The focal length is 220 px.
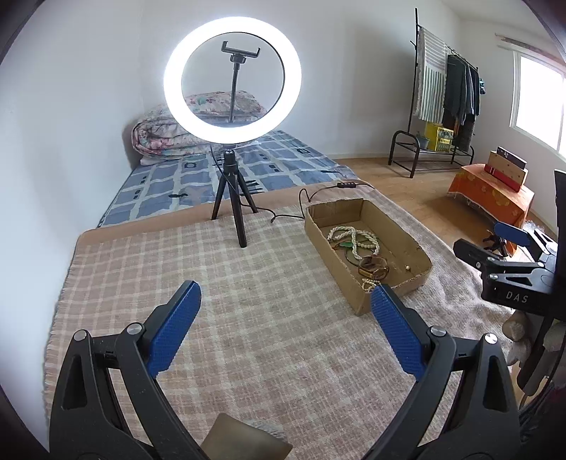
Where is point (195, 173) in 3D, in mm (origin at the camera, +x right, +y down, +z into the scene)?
(-366, -208, 840)

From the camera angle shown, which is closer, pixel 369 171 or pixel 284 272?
pixel 284 272

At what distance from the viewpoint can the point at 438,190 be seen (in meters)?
1.524

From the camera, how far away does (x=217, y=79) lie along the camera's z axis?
125.0cm

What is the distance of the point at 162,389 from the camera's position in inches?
7.90

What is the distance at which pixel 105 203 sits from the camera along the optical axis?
62.8 cm

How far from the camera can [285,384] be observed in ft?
0.761

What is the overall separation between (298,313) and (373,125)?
209.2 centimetres

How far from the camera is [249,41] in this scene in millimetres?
292

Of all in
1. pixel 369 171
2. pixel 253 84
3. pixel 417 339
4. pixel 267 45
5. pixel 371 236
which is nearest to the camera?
pixel 417 339

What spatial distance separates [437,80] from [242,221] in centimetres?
225.0

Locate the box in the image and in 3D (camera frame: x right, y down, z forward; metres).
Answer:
(329, 254), at (0.082, 0.057, 0.386)

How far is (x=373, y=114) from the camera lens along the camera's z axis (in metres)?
1.803

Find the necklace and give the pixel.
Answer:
(353, 239)

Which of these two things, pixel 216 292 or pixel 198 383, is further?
pixel 216 292

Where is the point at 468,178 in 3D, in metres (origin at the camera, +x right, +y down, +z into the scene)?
(1.415, -0.339, 1.194)

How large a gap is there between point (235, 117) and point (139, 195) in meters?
0.575

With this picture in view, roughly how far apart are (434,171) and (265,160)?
6.486ft

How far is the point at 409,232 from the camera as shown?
496 mm
